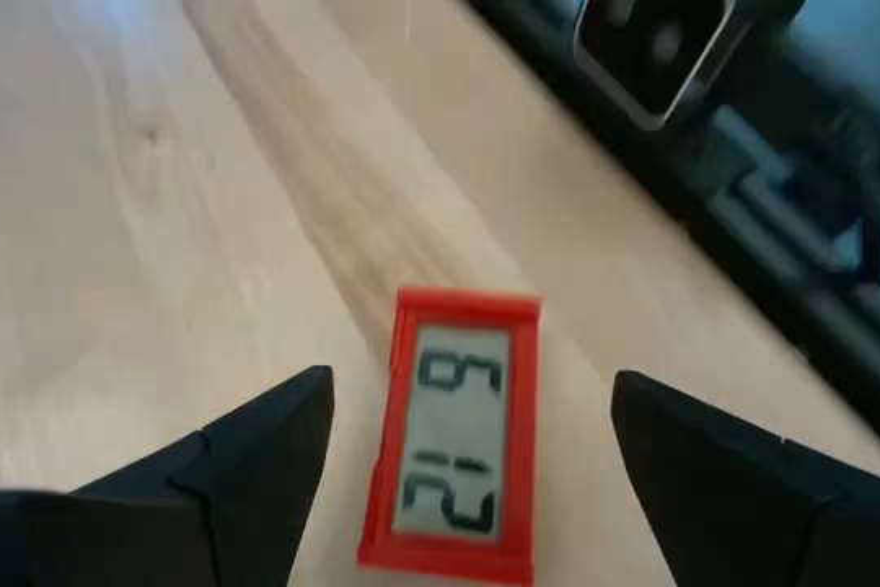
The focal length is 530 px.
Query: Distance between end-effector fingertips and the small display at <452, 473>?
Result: 0.021 metres
